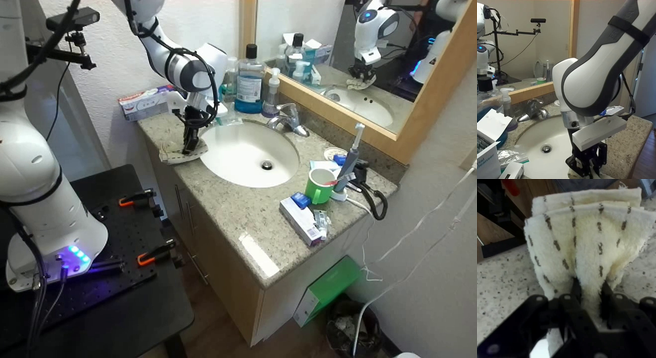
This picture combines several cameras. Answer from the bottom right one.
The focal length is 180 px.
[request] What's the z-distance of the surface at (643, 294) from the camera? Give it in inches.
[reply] Around 7.0 in
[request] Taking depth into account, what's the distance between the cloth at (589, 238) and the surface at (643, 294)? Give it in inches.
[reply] Around 3.2 in
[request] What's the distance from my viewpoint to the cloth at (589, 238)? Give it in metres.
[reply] Around 0.144 m
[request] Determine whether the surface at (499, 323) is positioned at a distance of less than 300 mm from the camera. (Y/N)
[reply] Y
